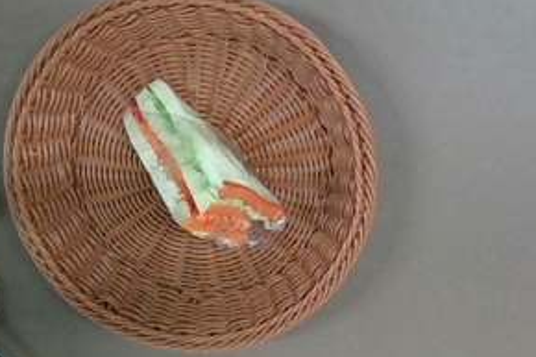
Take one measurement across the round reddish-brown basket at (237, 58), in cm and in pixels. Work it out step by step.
Actual span ~ 29.0 cm
Edge pixels: (6, 168), (376, 168)
Span in pixels = 376 - 6 = 370 px
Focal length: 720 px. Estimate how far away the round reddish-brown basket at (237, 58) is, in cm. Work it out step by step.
Depth = focal length * actual span / span in pixels = 720 * 29.0 / 370 = 56.4 cm
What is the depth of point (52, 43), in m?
0.541
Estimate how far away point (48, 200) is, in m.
0.586
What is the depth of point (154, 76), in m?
0.587
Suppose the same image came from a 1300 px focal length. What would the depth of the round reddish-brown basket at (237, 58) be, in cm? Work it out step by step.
Depth = focal length * actual span / span in pixels = 1300 * 29.0 / 370 = 101.9 cm
